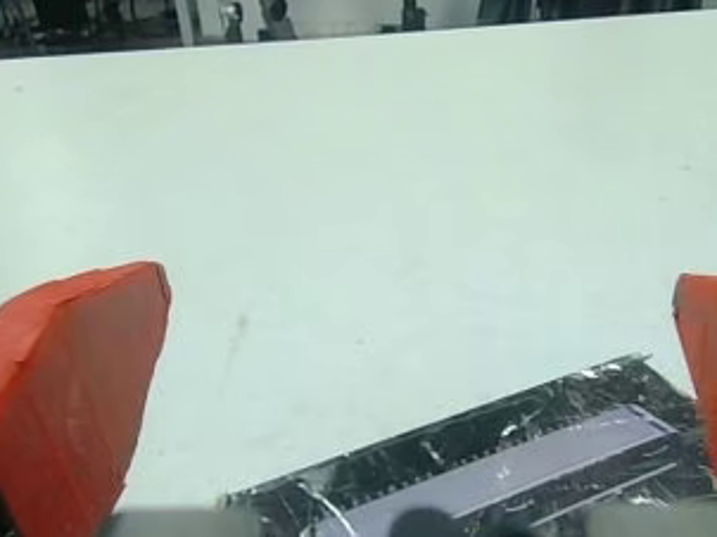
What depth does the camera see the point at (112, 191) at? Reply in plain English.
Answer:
14.1 inches or so.
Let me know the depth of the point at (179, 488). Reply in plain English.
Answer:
Maybe 7.3 inches.
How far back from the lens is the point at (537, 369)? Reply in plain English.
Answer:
That's 8.6 inches.
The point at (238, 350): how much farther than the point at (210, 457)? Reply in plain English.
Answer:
Looks like 1.7 inches.
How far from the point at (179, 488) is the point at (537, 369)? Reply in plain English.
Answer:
I get 4.3 inches.
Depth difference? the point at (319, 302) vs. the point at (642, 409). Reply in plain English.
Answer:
Just about 3.5 inches.
